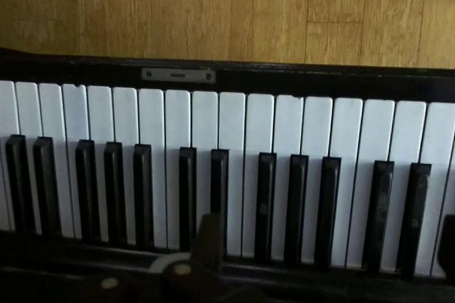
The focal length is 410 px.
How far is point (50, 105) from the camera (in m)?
0.36
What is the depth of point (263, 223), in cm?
35.3
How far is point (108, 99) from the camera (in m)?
0.35
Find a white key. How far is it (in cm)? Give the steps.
Location: (231, 106)
Edge pixels: (228, 255), (232, 92)
Apparent size = sqrt((232 - 228)^2 + (255 - 92)^2) = 163 px
Actual size: about 14.4 cm
Distance from the camera = focal length * actual size / apparent size = 410 * 14.4 / 163 = 36.2 cm
